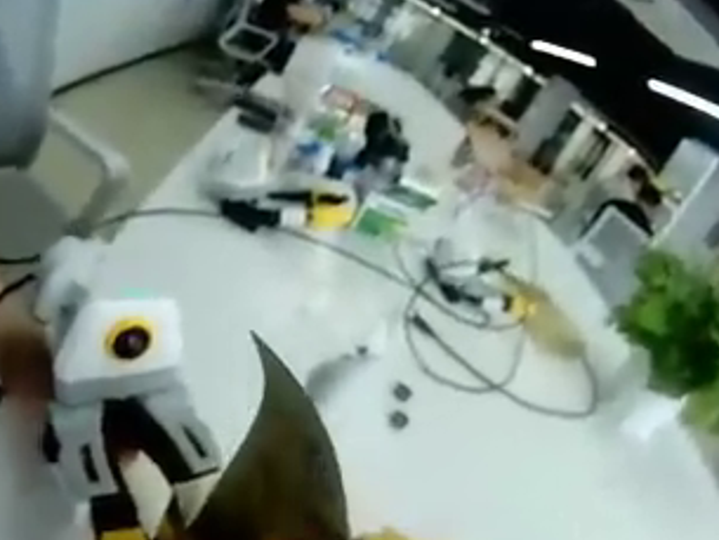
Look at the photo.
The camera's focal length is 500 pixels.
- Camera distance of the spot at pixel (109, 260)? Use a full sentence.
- Relative to the camera, the spot at pixel (109, 260) sits at a depth of 47.7 cm.
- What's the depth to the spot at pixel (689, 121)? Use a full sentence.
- Along the camera's viewing axis, the spot at pixel (689, 121) is 459.1 cm out.
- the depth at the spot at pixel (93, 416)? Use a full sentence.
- The z-distance from the camera to the spot at pixel (93, 416) is 23.9 cm.
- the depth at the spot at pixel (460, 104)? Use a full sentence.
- The estimated depth of the spot at pixel (460, 104) from the camera is 593.1 cm.
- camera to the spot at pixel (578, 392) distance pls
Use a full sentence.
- Seen from the camera, the spot at pixel (578, 392) lies at a depth of 80.9 cm.
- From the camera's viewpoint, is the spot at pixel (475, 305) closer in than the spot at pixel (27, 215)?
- Yes
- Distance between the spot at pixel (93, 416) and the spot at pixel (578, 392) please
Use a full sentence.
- The spot at pixel (93, 416) and the spot at pixel (578, 392) sit about 79.5 cm from each other.
